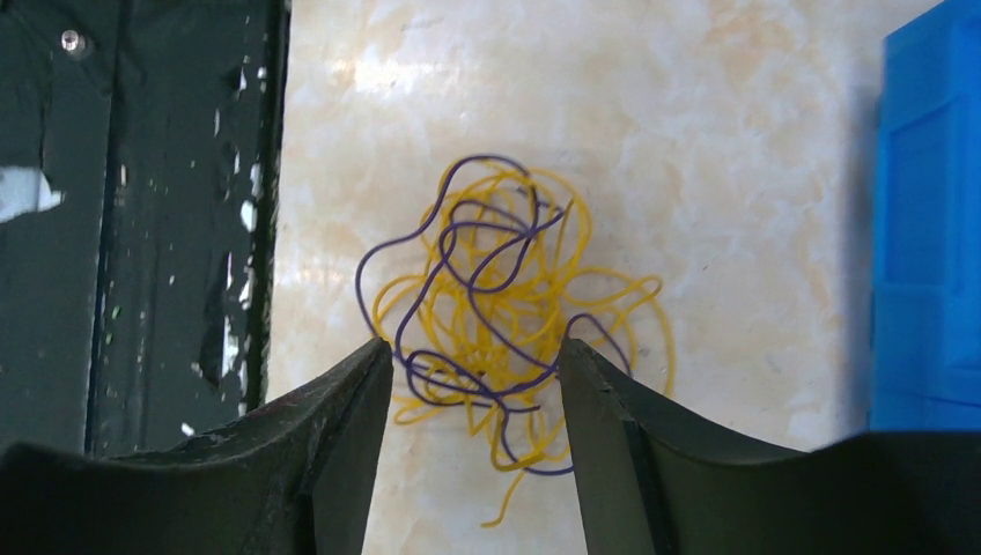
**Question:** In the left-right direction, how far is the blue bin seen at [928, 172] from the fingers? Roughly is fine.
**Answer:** 0.18 m right.

